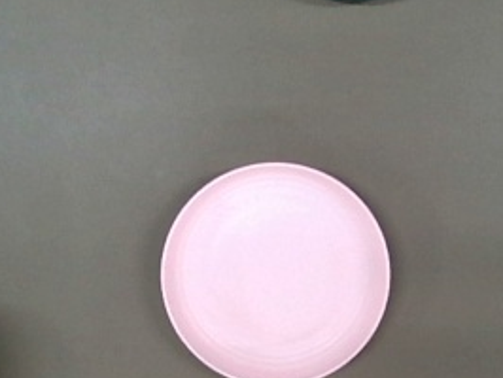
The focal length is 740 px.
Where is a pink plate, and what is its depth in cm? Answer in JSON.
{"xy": [273, 256], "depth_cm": 65.2}
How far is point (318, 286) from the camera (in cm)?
65.6
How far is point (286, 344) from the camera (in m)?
0.66
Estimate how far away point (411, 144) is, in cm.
64.2
